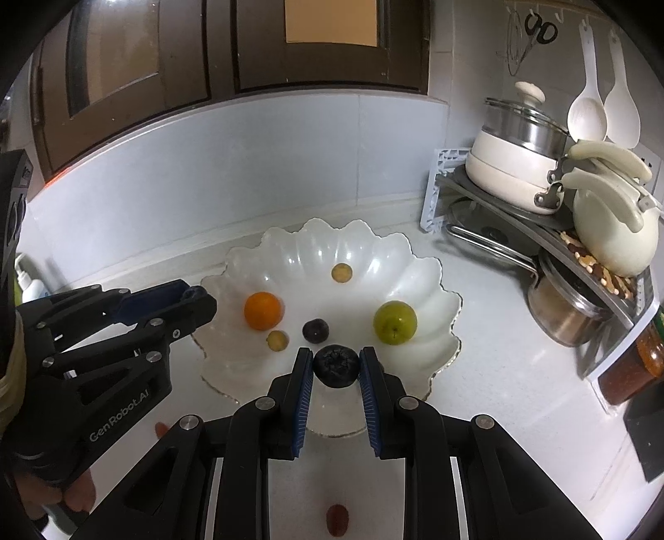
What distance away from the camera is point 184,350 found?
0.278 metres

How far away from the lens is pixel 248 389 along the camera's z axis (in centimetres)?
21.3

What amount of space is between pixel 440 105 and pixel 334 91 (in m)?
0.195

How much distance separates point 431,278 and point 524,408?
0.660 ft

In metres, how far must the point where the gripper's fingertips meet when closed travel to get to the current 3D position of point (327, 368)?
0.016

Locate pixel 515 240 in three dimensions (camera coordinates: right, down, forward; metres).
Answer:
(0.338, -0.085, 0.391)

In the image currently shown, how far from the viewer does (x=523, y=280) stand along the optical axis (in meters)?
0.368

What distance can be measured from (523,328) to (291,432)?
363mm

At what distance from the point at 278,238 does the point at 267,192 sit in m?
0.086

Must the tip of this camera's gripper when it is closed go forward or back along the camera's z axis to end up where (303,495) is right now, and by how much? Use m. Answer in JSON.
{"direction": "forward", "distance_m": 0.040}

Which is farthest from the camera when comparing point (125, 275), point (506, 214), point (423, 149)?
point (423, 149)

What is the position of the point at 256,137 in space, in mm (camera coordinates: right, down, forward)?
(-110, -205, 300)

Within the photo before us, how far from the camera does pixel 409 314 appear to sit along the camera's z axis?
255mm

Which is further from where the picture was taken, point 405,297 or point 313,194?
point 313,194

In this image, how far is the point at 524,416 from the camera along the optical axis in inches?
8.06

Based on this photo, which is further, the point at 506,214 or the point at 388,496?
the point at 506,214

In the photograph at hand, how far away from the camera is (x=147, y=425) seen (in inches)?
7.89

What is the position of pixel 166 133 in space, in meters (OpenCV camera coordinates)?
(-0.225, -0.202, 0.240)

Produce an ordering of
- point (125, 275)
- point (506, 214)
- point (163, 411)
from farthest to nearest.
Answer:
point (125, 275), point (506, 214), point (163, 411)

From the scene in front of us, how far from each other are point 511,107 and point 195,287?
41.2cm

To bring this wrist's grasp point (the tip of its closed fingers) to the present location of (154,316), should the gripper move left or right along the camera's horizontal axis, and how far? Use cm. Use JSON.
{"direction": "left", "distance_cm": 9.2}

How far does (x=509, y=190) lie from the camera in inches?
10.57

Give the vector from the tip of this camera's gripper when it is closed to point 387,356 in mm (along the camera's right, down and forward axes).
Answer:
(55, 40, 137)

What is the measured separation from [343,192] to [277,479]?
1.351ft

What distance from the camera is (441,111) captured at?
355 mm

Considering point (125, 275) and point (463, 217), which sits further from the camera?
point (463, 217)

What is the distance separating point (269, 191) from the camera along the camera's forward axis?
1.195ft
